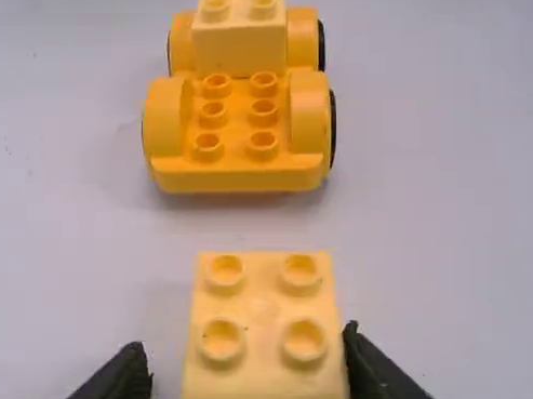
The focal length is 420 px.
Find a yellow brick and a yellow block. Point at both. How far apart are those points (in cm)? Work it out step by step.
Yellow brick: pixel (240, 22), depth ≈ 13.9 cm
Yellow block: pixel (267, 397), depth ≈ 7.7 cm
Offset across the image ≈ 9.6 cm
Depth offset = 13.9 - 7.7 = 6.2 cm
Straight-line distance = √(offset across the image² + depth offset²) = √(9.6² + 6.2²) = 11.4 cm
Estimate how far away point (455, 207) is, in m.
0.132
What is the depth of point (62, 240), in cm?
13.3
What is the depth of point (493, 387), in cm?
9.7
